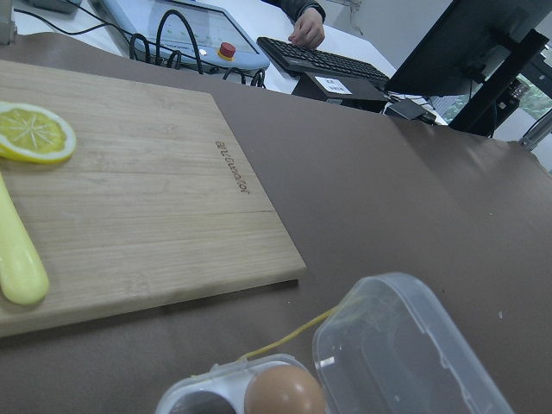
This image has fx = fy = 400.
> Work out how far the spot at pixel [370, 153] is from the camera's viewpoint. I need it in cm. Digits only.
59.1
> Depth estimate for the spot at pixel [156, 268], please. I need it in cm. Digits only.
26.8
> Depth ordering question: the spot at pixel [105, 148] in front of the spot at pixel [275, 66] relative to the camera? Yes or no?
yes
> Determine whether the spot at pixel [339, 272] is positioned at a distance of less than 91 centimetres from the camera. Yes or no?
yes
